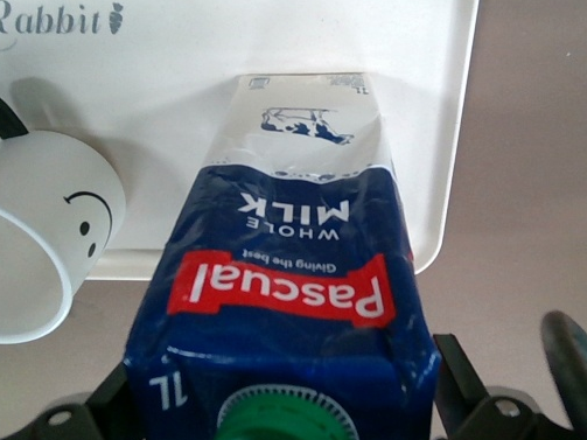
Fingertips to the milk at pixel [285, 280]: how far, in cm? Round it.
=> 6
